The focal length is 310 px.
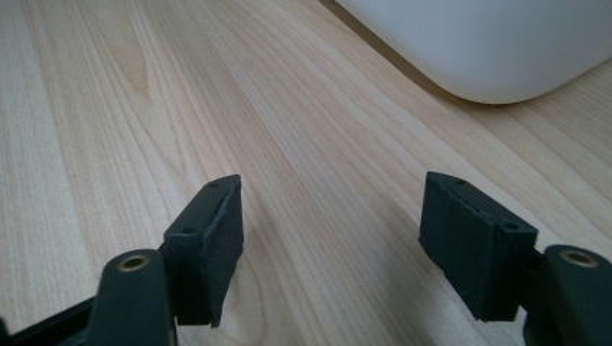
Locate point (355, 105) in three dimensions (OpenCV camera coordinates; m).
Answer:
(0.022, -0.029, 0.137)

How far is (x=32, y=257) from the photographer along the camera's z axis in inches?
4.11

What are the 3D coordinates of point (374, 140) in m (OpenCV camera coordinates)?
(0.028, -0.013, 0.127)

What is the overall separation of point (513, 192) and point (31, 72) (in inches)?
8.65

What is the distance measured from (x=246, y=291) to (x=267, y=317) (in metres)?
0.01

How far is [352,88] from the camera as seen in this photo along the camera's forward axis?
0.14 metres

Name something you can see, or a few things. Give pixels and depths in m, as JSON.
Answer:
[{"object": "bare tabletop", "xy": [108, 108], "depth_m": 0.138}]

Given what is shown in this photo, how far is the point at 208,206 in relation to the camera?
0.07 m

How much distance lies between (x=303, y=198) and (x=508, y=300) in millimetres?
68

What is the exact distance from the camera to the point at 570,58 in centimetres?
12.0

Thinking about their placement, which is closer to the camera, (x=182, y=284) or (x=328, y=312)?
(x=182, y=284)

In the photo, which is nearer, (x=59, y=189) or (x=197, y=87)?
(x=59, y=189)

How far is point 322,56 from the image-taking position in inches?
6.05

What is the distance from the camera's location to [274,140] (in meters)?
0.13

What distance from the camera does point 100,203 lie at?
0.11 meters

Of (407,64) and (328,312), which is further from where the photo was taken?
(407,64)

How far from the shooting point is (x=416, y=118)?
0.435 ft

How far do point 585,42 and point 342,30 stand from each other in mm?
100
